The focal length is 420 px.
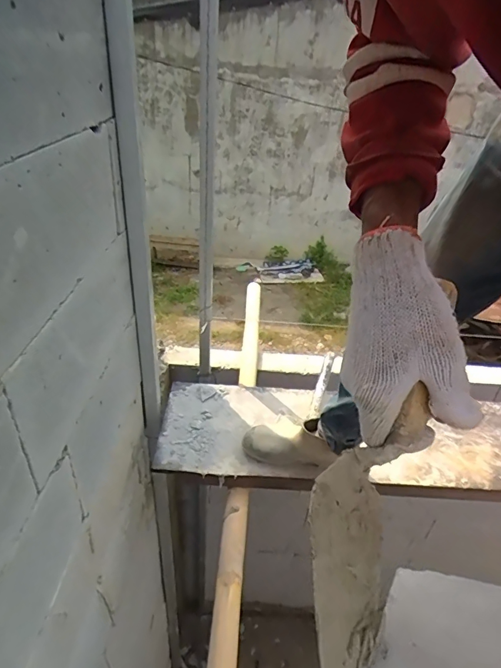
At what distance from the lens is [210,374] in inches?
53.99

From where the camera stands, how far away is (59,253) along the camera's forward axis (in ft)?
1.822

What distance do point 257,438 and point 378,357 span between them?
29.45 inches

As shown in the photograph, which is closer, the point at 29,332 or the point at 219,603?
the point at 29,332

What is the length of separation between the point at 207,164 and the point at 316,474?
76.2cm

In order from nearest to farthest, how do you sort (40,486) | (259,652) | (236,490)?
(40,486) < (236,490) < (259,652)

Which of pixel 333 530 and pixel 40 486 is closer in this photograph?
pixel 333 530

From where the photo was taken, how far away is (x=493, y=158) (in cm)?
47.5

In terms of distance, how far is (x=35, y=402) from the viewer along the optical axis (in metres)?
0.526

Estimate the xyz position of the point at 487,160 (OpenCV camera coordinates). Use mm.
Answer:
(273, -200, 480)

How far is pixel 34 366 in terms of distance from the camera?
0.510 metres

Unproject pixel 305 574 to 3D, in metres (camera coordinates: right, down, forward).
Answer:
(0.275, 1.201, 2.076)

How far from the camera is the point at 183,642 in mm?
2206

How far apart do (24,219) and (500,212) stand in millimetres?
545

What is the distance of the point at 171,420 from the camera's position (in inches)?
42.31

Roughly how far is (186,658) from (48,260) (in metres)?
2.394

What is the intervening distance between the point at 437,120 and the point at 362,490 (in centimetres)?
31.7

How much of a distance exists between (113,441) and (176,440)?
201mm

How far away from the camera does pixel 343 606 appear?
286 mm

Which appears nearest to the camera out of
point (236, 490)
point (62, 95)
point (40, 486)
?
point (62, 95)

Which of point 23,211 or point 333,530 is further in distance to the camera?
point 23,211

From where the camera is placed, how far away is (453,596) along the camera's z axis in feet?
1.113

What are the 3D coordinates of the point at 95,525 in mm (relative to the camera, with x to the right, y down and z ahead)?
(-293, 364, 787)
